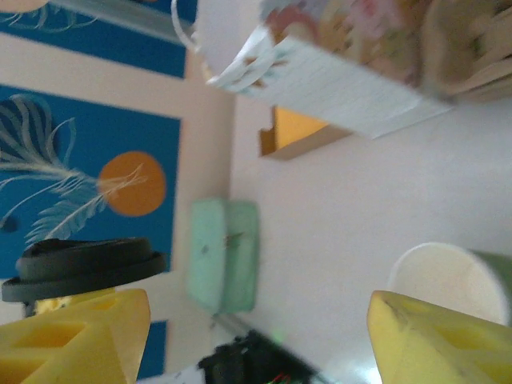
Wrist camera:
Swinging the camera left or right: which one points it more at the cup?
Right.

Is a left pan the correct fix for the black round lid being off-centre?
Yes.

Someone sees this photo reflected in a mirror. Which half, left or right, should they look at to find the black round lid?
Right.

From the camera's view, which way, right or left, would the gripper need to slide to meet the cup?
Right.

